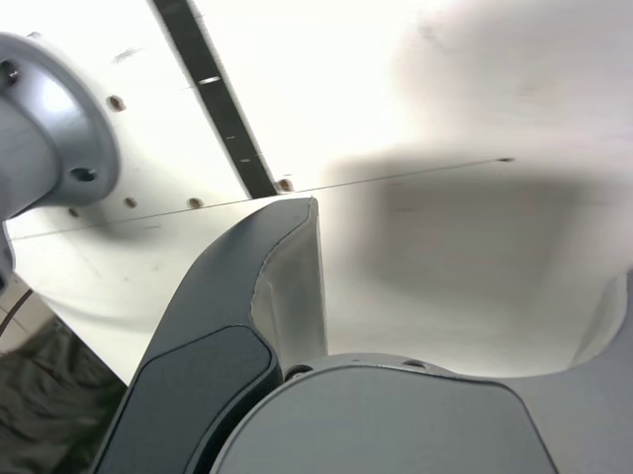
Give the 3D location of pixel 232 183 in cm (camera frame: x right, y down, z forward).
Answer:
(-4.7, -3.1, 22.4)

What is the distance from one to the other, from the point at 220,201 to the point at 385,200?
0.328 ft

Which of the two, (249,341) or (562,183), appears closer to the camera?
(249,341)

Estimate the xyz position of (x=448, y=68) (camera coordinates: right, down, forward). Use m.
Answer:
(0.055, -0.069, 0.157)

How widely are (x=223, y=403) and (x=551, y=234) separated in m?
0.187

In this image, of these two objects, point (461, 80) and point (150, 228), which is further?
point (150, 228)

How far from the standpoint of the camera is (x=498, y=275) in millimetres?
214

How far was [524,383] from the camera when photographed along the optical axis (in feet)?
0.189

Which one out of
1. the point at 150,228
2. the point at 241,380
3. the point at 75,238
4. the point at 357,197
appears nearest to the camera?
the point at 241,380

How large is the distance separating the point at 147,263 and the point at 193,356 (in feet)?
0.811

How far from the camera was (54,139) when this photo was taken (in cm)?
21.2

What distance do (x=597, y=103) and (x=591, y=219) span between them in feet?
0.187

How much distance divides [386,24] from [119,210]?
0.209 metres

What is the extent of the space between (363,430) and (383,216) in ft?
0.542

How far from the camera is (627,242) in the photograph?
18.3cm

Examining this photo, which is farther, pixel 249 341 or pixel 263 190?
pixel 263 190

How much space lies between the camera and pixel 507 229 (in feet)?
0.641

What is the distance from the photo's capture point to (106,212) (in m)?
0.271

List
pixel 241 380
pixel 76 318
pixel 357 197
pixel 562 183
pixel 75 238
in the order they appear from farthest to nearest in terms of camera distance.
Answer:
pixel 76 318
pixel 75 238
pixel 357 197
pixel 562 183
pixel 241 380

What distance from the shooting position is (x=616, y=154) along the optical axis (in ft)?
0.525

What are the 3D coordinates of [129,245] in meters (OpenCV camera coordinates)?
(-0.137, 0.006, 0.286)

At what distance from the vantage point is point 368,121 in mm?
180

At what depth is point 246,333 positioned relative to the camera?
7.3 centimetres
